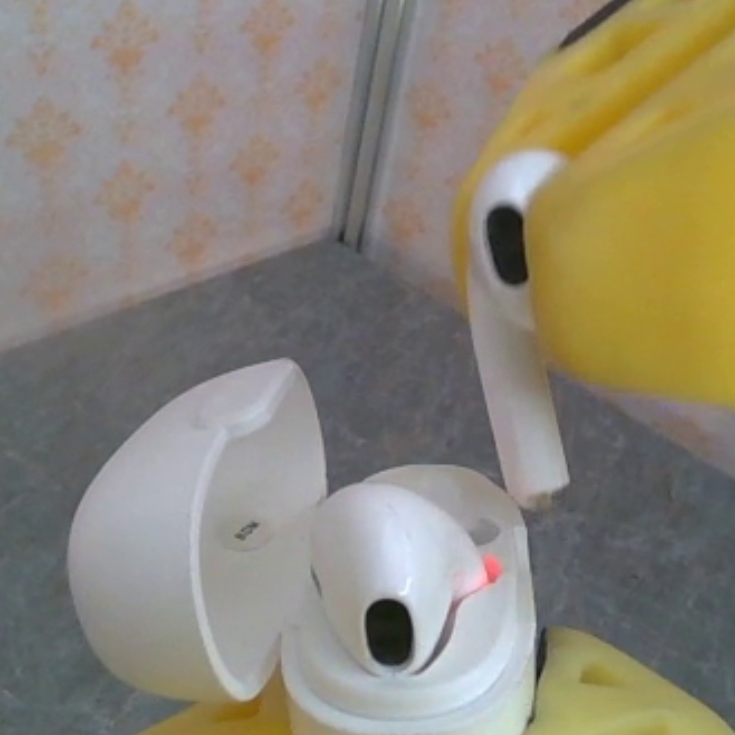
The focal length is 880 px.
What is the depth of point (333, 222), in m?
0.94
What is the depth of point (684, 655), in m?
0.57
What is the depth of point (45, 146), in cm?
64.2
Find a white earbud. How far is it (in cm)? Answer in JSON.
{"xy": [394, 564], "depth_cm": 7.0}
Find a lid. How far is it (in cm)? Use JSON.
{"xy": [191, 575], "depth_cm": 7.9}
